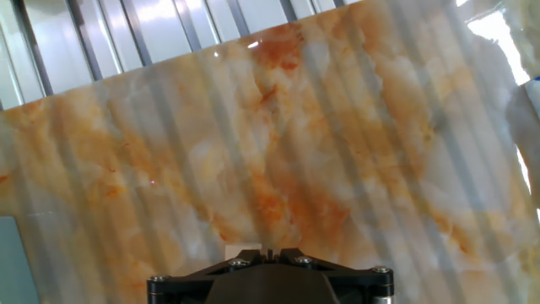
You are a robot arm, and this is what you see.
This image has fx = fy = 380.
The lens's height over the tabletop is 29.4 cm.
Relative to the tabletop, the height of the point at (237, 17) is 0.0 cm.
